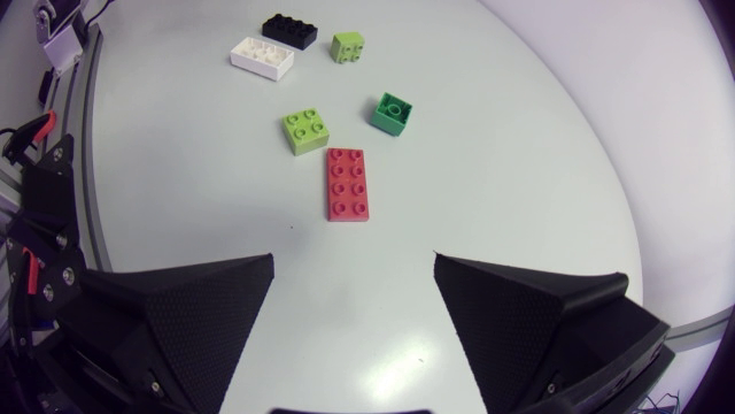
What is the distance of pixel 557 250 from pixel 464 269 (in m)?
0.288

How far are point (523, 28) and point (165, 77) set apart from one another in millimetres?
765

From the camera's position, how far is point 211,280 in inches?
2.47

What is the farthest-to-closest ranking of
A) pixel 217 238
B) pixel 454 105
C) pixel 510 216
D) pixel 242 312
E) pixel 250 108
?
pixel 454 105 → pixel 510 216 → pixel 250 108 → pixel 217 238 → pixel 242 312

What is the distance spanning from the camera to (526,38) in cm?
48.9

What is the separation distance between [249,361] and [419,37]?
448 millimetres

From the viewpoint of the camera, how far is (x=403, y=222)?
223mm

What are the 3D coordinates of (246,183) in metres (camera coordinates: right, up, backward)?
(-0.092, 0.008, -0.202)

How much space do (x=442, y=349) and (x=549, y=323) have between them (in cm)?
18.4

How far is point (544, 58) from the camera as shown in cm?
47.8

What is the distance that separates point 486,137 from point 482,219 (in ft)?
0.365

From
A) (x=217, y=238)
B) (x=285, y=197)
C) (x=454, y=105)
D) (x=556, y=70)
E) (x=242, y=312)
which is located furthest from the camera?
(x=556, y=70)

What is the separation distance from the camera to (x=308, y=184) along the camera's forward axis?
8.47 inches

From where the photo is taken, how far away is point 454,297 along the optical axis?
8.9 cm

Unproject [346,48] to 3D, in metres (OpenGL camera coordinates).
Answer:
(-0.013, 0.161, -0.260)

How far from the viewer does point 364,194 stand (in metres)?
0.213

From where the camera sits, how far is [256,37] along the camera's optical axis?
268 millimetres

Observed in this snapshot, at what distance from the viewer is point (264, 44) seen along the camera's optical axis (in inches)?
9.50

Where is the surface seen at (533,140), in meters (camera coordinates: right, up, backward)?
(0.264, 0.079, -0.324)

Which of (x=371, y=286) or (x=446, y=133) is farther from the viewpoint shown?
(x=446, y=133)

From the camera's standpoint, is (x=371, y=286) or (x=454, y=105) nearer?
(x=371, y=286)

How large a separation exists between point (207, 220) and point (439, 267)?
173mm

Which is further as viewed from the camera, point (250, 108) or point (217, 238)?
point (250, 108)
